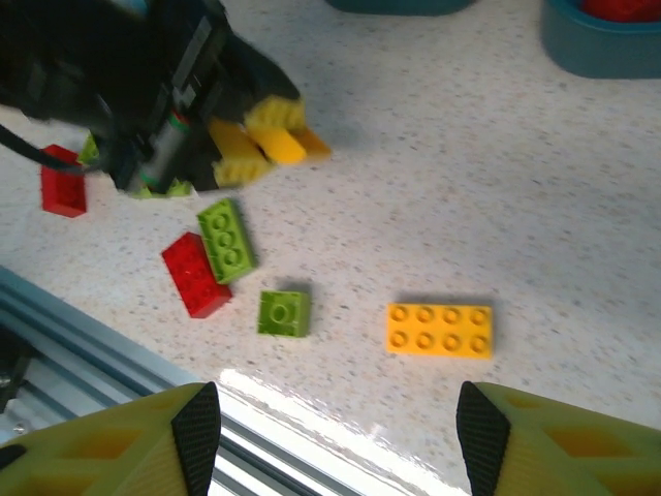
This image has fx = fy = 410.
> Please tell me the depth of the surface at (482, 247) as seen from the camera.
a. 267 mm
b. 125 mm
a
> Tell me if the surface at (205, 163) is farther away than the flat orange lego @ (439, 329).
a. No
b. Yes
a
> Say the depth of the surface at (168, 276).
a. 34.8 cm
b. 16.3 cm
a
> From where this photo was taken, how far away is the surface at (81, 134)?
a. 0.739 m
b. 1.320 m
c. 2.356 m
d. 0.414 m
d
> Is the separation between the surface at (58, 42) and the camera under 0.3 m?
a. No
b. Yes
b
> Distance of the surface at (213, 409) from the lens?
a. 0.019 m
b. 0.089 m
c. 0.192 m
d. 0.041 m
b
